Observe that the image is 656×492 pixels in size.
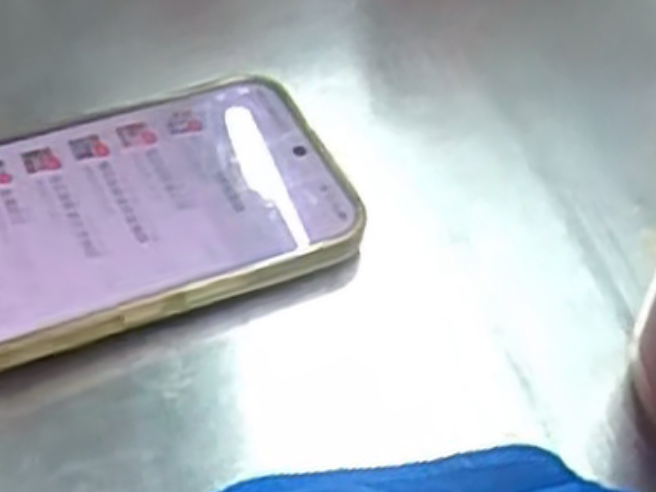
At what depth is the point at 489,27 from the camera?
0.42m

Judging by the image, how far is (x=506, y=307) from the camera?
0.35m

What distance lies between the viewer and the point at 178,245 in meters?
0.34

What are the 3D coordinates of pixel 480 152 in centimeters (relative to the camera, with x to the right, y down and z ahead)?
(4.7, -2.9, 38.6)

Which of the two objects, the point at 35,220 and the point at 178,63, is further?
the point at 178,63

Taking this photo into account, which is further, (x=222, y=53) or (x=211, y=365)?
(x=222, y=53)

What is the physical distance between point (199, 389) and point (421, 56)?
144 mm

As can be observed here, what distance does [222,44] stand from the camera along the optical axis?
424mm

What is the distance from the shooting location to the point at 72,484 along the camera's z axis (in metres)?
0.30

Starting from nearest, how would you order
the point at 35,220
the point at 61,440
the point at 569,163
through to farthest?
the point at 61,440 → the point at 35,220 → the point at 569,163

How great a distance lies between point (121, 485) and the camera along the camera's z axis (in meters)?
0.31

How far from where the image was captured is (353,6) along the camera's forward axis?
41.6 cm

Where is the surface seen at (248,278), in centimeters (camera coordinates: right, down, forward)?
(-2.2, 0.9, 33.9)

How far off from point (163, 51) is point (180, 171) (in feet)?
0.28

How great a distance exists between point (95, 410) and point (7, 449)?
0.03m

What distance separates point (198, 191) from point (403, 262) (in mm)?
61

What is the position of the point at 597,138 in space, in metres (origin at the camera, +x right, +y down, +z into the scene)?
(0.083, -0.033, 0.391)

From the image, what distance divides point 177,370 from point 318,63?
0.12 meters

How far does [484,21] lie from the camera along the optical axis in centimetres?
41.7

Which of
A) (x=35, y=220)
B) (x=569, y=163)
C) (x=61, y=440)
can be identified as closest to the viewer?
(x=61, y=440)

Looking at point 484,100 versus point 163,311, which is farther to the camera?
point 484,100

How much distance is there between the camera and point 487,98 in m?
0.40

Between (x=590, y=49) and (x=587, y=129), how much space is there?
34 mm
